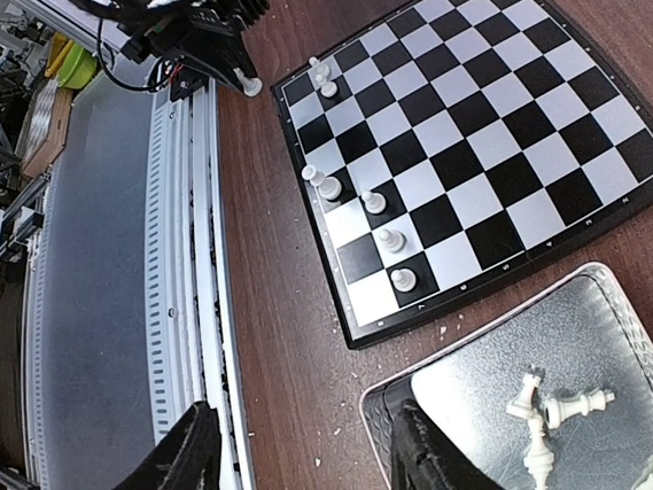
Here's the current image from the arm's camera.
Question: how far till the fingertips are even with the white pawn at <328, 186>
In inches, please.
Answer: 9.2

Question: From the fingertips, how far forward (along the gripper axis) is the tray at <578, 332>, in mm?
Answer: 87

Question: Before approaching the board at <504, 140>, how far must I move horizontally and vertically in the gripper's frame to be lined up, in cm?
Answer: 14.7 right and 3.3 up

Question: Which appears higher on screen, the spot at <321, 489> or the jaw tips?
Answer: the jaw tips

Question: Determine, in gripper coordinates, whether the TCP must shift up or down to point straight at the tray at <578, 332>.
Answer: down

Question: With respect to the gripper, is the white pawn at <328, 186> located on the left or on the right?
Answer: right

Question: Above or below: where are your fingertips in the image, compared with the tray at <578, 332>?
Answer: below

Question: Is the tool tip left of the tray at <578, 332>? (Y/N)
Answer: Y

